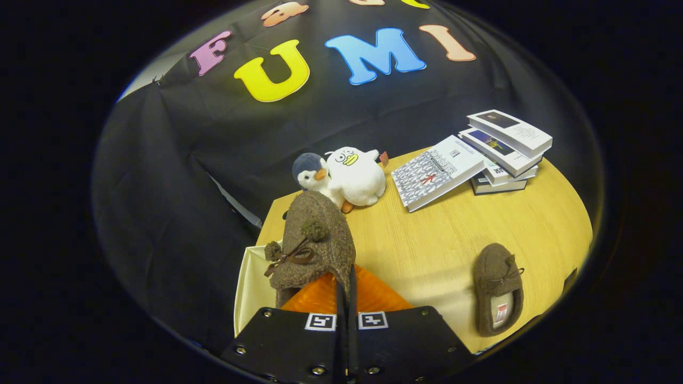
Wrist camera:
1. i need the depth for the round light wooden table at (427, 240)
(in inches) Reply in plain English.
The camera is separated from the round light wooden table at (427, 240) by 14.1 in.
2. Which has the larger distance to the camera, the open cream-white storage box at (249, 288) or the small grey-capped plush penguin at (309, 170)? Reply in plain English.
As for the open cream-white storage box at (249, 288) and the small grey-capped plush penguin at (309, 170), the farther away is the small grey-capped plush penguin.
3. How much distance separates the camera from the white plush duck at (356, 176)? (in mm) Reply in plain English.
The camera sees the white plush duck at (356, 176) at a depth of 463 mm.
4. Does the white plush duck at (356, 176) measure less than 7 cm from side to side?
no
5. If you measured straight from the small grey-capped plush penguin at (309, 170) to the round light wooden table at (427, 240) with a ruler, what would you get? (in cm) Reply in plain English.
The segment joining the small grey-capped plush penguin at (309, 170) and the round light wooden table at (427, 240) has a length of 34.6 cm.
